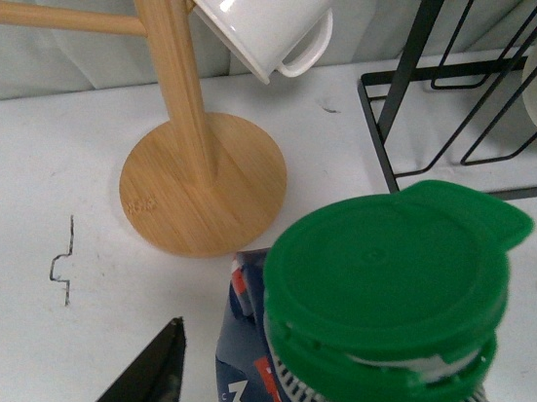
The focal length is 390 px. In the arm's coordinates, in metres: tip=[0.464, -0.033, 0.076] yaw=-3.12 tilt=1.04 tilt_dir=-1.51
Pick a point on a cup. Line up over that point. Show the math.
Cup: pixel (260, 29)
Going straight down, the gripper lands at: (270, 321)
Error right in the image ≈ 0.000 m
Error up in the image ≈ 0.141 m
Image right, in the arm's axes = (cos(yaw), sin(yaw)) = (cos(-3.12), sin(-3.12)) = (-1.000, -0.022)
Image up, in the arm's axes = (-sin(yaw), cos(yaw)) = (0.022, -1.000)
Move = error right * image right + error up * image up = 0.000 * (-1.000, -0.022) + 0.141 * (0.022, -1.000) = (0.003, -0.141) m
Target = tip + move = (0.464, -0.033) + (0.003, -0.141) = (0.467, -0.174) m
Distance to move = sqrt(0.003^2 + (-0.141)^2) = 0.141 m
Lined up before moving (within 0.02 m)? 0.141 >= 0.02, so no
